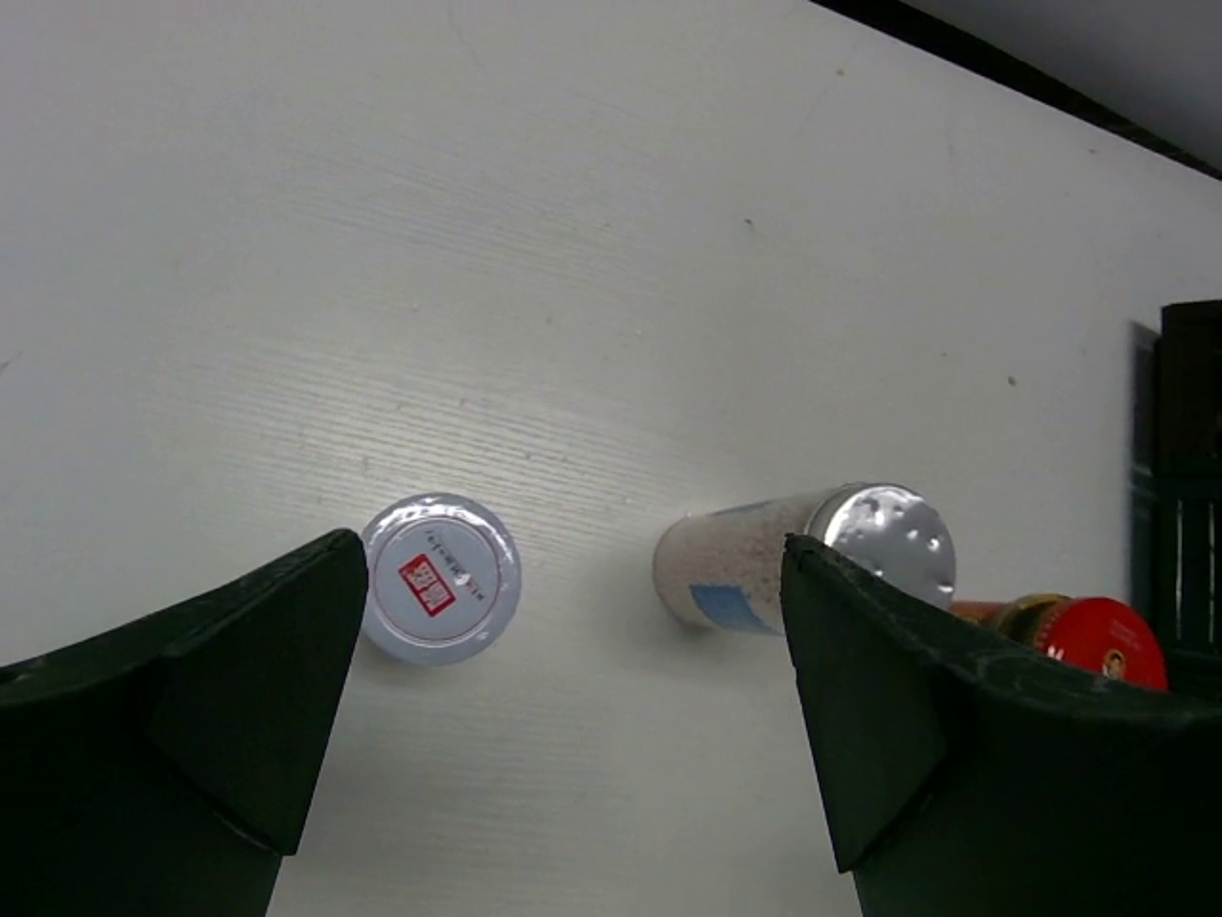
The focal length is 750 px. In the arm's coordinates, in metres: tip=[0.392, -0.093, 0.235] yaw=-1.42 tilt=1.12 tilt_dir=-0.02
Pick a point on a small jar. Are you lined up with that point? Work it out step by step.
Small jar: at (442, 575)
Where the gripper would land if lowered straight down: (462, 580)
Offset right in the picture ≈ -0.007 m
Offset up in the picture ≈ 0.001 m
Picture right, in the arm's axes = (cos(yaw), sin(yaw)) = (cos(-1.42), sin(-1.42)) = (0.150, -0.989)
Picture up, in the arm's axes = (-sin(yaw), cos(yaw)) = (0.989, 0.150)
Move = offset right × picture right + offset up × picture up = -0.007 × (0.150, -0.989) + 0.001 × (0.989, 0.150) = (0.000, 0.007) m
Goal = tip + move = (0.392, -0.093) + (0.000, 0.007) = (0.392, -0.086) m
Distance to move = √(0.000² + 0.007²) = 0.007 m
Lined up (within 0.02 m)? 0.007 < 0.02, so yes
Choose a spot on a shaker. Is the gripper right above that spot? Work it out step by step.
Shaker: at (762, 543)
Where the gripper would land if lowered straight down: (462, 580)
Offset right in the picture ≈ 0.114 m
Offset up in the picture ≈ 0.016 m
Picture right, in the arm's axes = (cos(yaw), sin(yaw)) = (cos(-1.42), sin(-1.42)) = (0.150, -0.989)
Picture up, in the arm's axes = (-sin(yaw), cos(yaw)) = (0.989, 0.150)
Move = offset right × picture right + offset up × picture up = 0.114 × (0.150, -0.989) + 0.016 × (0.989, 0.150) = (0.033, -0.110) m
Goal = tip + move = (0.392, -0.093) + (0.033, -0.110) = (0.425, -0.203) m
Distance to move = √(0.033² + (-0.110)²) = 0.115 m
Lined up (within 0.02 m)? 0.115 ≥ 0.02, so no
